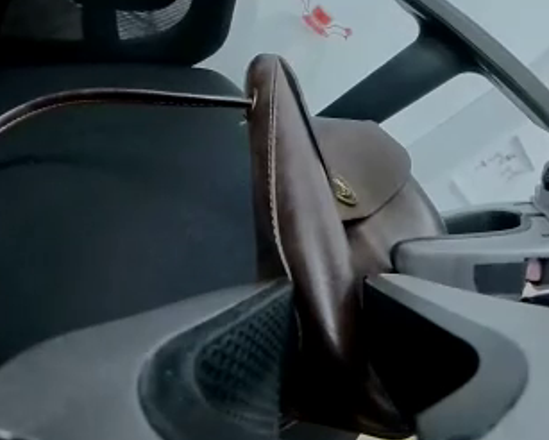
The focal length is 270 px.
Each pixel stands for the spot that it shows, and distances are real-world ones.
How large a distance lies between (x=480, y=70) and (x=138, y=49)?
408mm

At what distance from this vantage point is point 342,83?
0.788 metres

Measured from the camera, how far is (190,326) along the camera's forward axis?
0.080 metres

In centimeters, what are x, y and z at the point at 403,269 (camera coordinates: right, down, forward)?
(7.5, 3.2, 15.3)

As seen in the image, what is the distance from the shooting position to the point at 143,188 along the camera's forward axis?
221 mm

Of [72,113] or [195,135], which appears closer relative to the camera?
[72,113]

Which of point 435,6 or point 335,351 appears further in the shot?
point 435,6

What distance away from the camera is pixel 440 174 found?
0.932m

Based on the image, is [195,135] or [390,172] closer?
[390,172]

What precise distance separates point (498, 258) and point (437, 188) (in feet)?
3.353

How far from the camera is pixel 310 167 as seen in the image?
12.2 cm

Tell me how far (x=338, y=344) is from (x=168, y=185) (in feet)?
0.614

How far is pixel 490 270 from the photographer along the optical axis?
0.394 ft

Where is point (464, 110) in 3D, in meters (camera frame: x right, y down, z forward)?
(0.789, -0.429, 0.884)

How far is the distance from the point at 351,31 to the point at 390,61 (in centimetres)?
56.2

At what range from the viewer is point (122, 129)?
23.7 centimetres

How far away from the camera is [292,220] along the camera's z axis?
11.9cm
